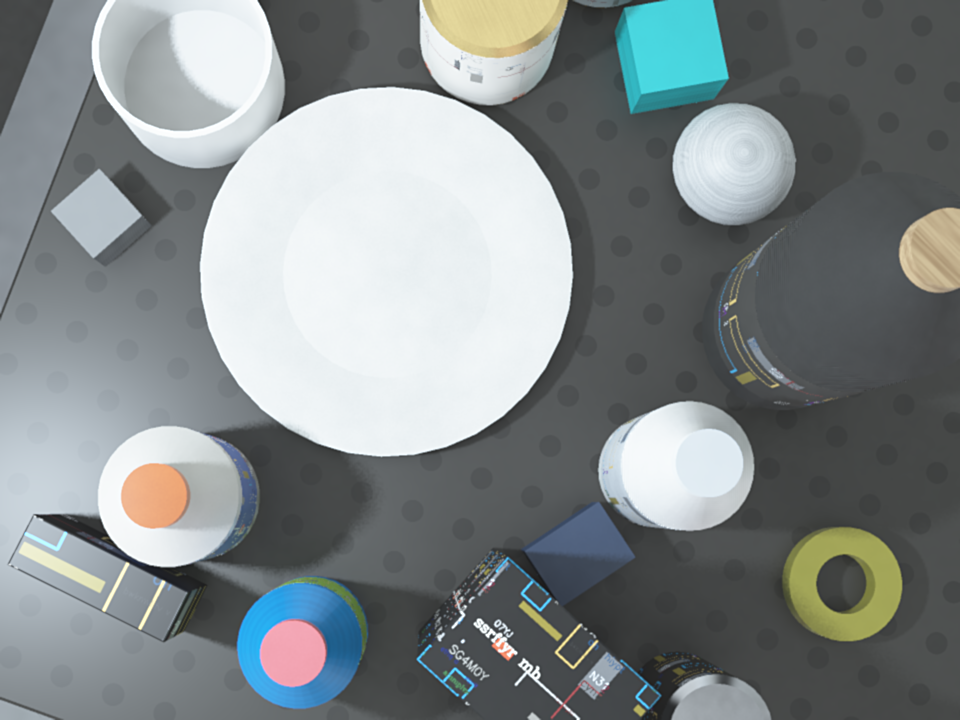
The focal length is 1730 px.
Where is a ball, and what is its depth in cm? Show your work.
Pixel: (734, 164)
Edges: (673, 164), (794, 164)
Apparent size = 794 - 673 = 121 px
Real size ≈ 6.3 cm
Depth = focal length * real size / apparent size = 1730 * 6.3 / 121 = 90.1 cm
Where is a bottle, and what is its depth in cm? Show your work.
Pixel: (177, 496)
Edges: (164, 427), (191, 562)
Apparent size = sqrt((191 - 164)^2 + (562 - 427)^2) = 138 px
Real size ≈ 6.6 cm
Depth = focal length * real size / apparent size = 1730 * 6.6 / 138 = 82.7 cm
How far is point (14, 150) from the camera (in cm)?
179.0
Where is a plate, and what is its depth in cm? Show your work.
Pixel: (386, 271)
Edges: (221, 189), (551, 354)
Apparent size = sqrt((551 - 221)^2 + (354 - 189)^2) = 369 px
Real size ≈ 19.9 cm
Depth = focal length * real size / apparent size = 1730 * 19.9 / 369 = 93.3 cm
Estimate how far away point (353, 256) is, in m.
0.950
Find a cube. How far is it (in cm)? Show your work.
Pixel: (670, 54)
Edges: (621, 62), (720, 43)
Apparent size = sqrt((720 - 621)^2 + (62 - 43)^2) = 101 px
Real size ≈ 5.6 cm
Depth = focal length * real size / apparent size = 1730 * 5.6 / 101 = 95.9 cm
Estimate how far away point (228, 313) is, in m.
0.933
